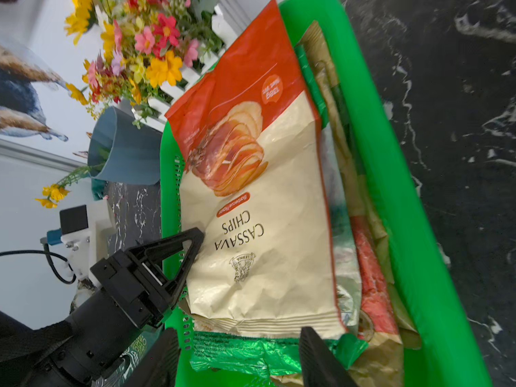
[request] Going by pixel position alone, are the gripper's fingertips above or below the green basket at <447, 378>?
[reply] above
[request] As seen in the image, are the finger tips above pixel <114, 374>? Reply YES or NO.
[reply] YES
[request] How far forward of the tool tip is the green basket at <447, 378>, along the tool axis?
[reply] approximately 10mm
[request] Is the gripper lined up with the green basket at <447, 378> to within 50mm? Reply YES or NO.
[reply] NO
